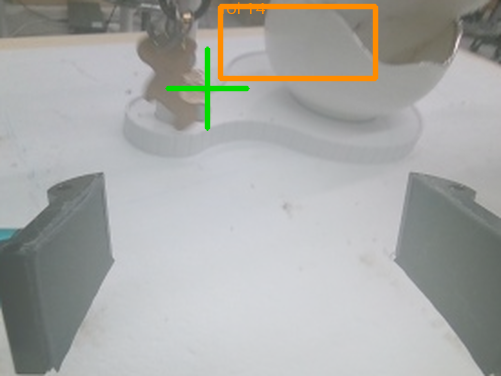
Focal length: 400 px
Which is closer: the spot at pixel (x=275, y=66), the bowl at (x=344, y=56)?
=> the bowl at (x=344, y=56)
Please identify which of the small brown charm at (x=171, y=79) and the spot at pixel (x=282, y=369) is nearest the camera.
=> the spot at pixel (x=282, y=369)
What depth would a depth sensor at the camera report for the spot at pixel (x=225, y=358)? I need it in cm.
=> 15.1 cm
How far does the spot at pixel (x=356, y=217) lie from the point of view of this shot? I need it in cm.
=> 24.0 cm
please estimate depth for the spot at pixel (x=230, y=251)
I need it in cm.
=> 19.5 cm
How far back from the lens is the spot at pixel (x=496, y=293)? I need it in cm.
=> 7.6 cm
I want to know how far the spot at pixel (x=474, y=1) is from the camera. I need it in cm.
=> 26.6 cm
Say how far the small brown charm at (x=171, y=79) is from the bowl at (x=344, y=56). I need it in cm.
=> 10.8 cm
